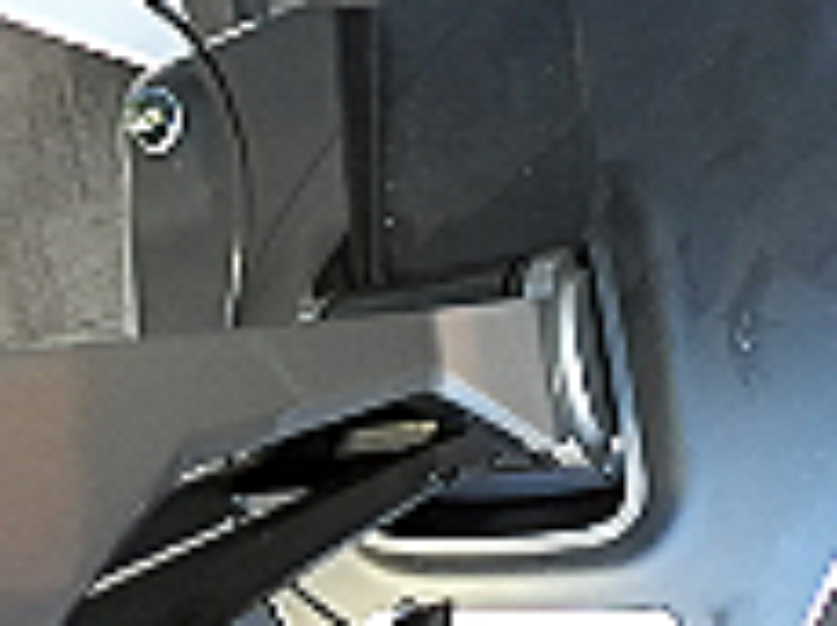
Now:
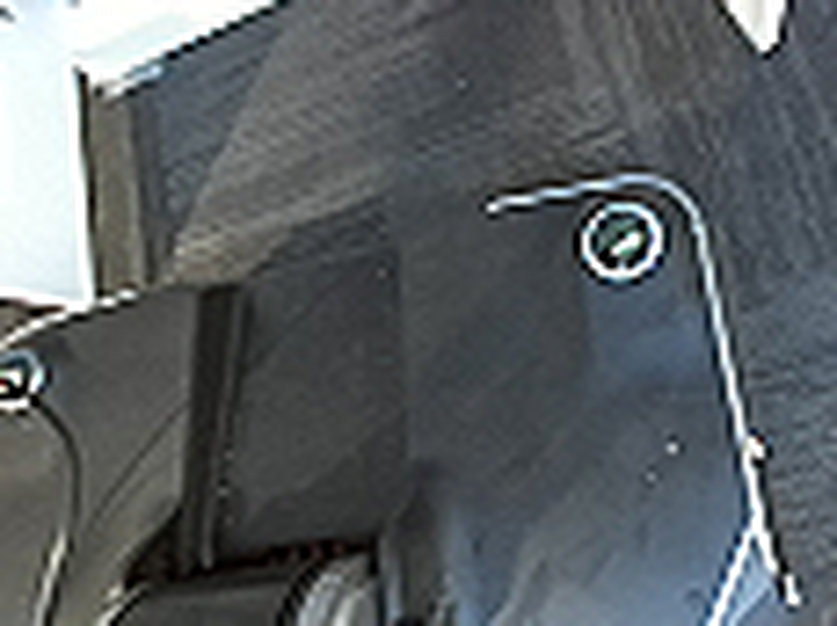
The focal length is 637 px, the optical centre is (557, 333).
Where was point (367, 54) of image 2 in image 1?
out of view
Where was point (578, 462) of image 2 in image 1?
[801, 146]
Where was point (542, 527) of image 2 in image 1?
[759, 220]
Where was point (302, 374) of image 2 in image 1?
[455, 96]
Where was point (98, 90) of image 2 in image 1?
out of view
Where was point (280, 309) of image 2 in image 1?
[420, 29]
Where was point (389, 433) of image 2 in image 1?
[563, 146]
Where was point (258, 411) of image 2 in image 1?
[412, 139]
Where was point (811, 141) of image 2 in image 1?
out of view
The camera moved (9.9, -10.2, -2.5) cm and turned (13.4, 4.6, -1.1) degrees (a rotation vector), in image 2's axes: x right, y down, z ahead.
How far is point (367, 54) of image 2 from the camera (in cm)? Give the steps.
In image 1: out of view, so can't triangulate
Estimated depth ≈ 84.8 cm
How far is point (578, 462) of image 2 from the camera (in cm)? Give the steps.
In image 1: (801, 146)
Lens distortion: small
With the camera's turn undone = (801, 146) rotated by (-13.4, -4.6, 1.1) degrees = (738, 307)
Parallax in x = 738 - 578 = 160 px
Pixels from centre = 738 - 557 = 181 px
Depth = (focal length * move right - pixels from centre * move ahead) / parallax = (637 * 9.9 - 181 * (-2.5)) / 160 = (6306.3 - (-452.5)) / 160 = 6758.8 / 160 = 42.2 cm
